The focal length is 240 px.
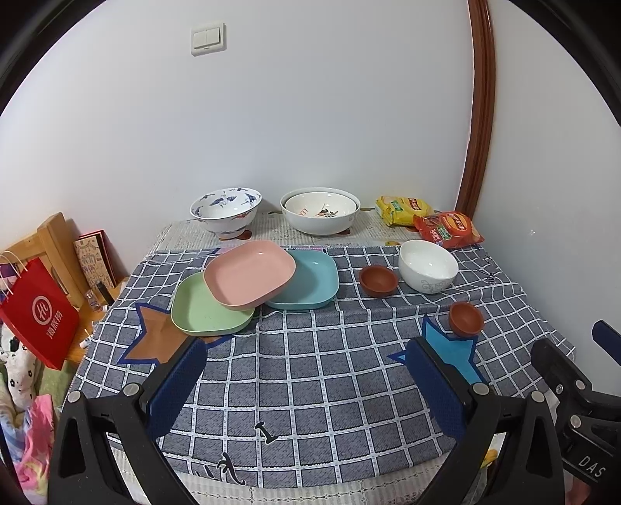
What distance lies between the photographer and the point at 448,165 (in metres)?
0.64

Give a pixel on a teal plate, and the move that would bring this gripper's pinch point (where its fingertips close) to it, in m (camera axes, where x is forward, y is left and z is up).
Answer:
(309, 282), offset (0.306, -0.005, 0.011)

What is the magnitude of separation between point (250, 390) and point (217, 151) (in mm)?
572

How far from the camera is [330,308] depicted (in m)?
0.39

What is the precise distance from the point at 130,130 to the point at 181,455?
0.75 metres

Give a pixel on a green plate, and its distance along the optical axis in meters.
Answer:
[206,309], 0.374 meters

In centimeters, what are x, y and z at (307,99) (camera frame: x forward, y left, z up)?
(49.7, -0.3, 43.7)

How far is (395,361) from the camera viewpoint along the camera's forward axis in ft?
1.00

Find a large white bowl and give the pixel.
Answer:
[320,212]

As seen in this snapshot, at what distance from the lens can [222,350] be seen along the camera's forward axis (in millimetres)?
324

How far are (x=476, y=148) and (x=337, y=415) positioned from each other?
0.83m

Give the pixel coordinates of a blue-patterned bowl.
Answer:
[226,210]

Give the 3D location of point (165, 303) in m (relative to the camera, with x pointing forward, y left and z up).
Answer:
(0.368, 0.250, -0.058)

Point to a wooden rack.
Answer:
(58,249)

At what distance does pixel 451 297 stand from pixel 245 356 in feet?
1.19

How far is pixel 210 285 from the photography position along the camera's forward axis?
37.0 cm

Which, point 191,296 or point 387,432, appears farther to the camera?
point 191,296

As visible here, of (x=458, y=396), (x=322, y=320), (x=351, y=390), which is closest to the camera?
(x=458, y=396)

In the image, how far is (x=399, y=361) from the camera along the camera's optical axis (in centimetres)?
30.6

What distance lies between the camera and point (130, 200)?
57.4 cm

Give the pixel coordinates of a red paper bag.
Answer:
[37,313]

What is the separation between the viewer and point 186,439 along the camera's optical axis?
211mm
